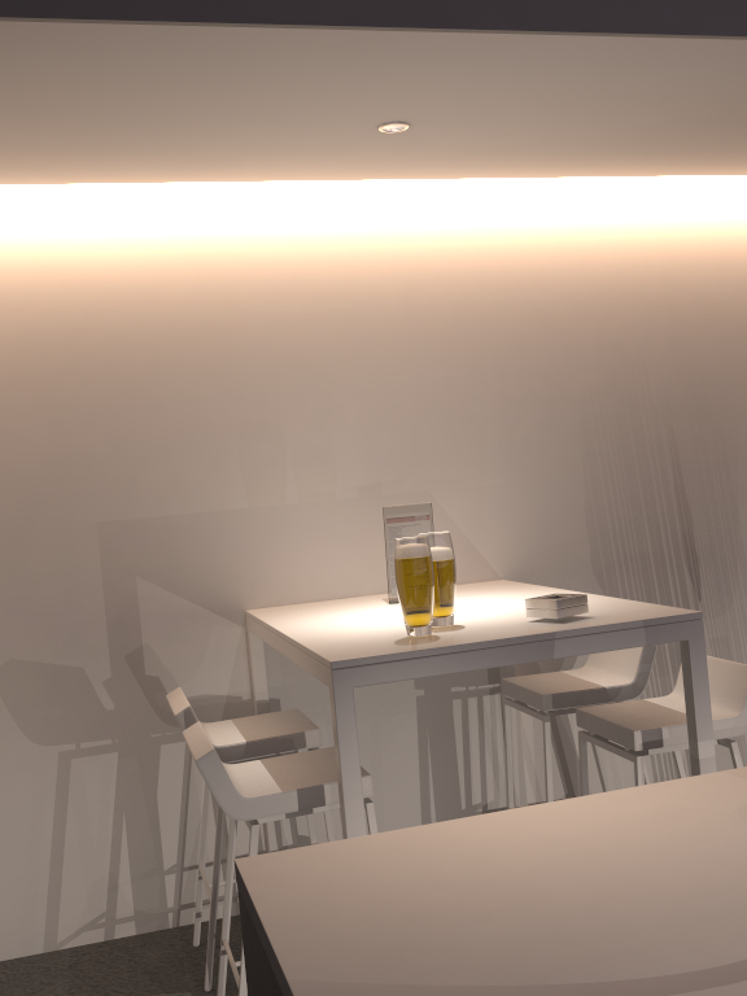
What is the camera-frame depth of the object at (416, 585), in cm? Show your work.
Edge pixels: (411, 537), (417, 636)
Real size across the line of sight ≈ 26.3 cm
Size in the image = √((417 − 411)² + (636 − 537)²) = 99 px
Focal length ≈ 1150 px
Depth = focal length × real size ÷ size in the image = 1150 × 26.3 ÷ 99 = 305.5 cm
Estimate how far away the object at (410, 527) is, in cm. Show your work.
Edge pixels: (391, 506), (396, 602)
Real size across the line of sight ≈ 33.2 cm
Size in the image = √((396 − 391)² + (602 − 506)²) = 96 px
Depth = focal length × real size ÷ size in the image = 1150 × 33.2 ÷ 96 = 397.7 cm
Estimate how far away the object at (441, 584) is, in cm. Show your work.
Edge pixels: (434, 530), (449, 626)
Real size across the line of sight ≈ 26.9 cm
Size in the image = √((449 − 434)² + (626 − 530)²) = 97 px
Depth = focal length × real size ÷ size in the image = 1150 × 26.9 ÷ 97 = 318.9 cm
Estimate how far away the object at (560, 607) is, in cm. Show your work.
Edge pixels: (526, 608), (587, 603)
Real size across the line of sight ≈ 16.9 cm
Size in the image = √((587 − 526)² + (608 − 603)²) = 61 px
Depth = focal length × real size ÷ size in the image = 1150 × 16.9 ÷ 61 = 318.6 cm
